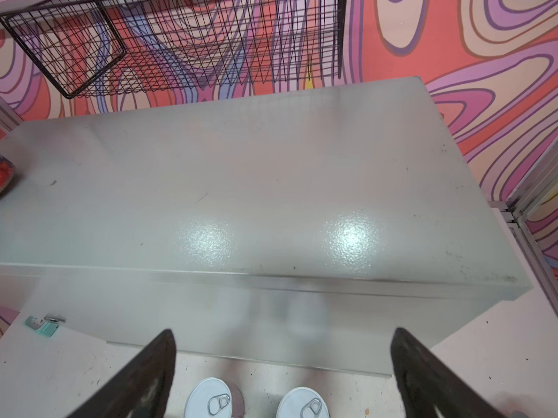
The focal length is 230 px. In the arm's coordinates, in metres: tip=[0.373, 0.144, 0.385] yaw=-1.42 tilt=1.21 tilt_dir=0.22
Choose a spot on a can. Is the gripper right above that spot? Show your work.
Can: at (303, 404)
Going straight down, the gripper lands at: (314, 406)
Error right in the image ≈ -0.015 m
Error up in the image ≈ 0.002 m
Image right, in the arm's axes = (cos(yaw), sin(yaw)) = (cos(-1.42), sin(-1.42)) = (0.150, -0.989)
Image up, in the arm's axes = (-sin(yaw), cos(yaw)) = (0.989, 0.150)
Move = error right * image right + error up * image up = -0.015 * (0.150, -0.989) + 0.002 * (0.989, 0.150) = (0.000, 0.015) m
New position = tip + move = (0.373, 0.144) + (0.000, 0.015) = (0.373, 0.159) m
Distance to move = sqrt(0.000^2 + 0.015^2) = 0.015 m
Lined up (within 0.02 m)? 0.015 < 0.02, so yes
